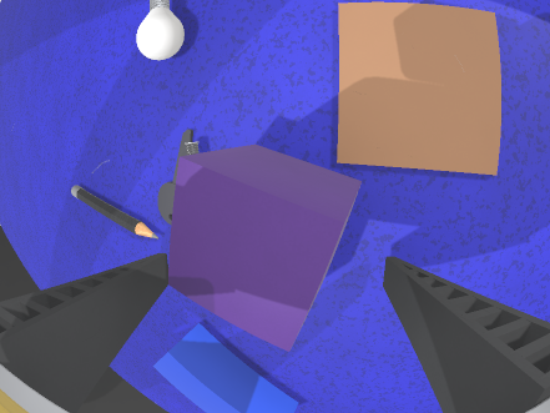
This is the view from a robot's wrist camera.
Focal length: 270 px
distance camera to the block near 227,387: 15.4 cm
sensor-to-bulb near 160,29 distance: 10.3 cm
shallower of the key near 168,186 and the surface at 51,230: the key near 168,186
range the tile near 419,86 to the bulb near 160,29: 12.2 cm
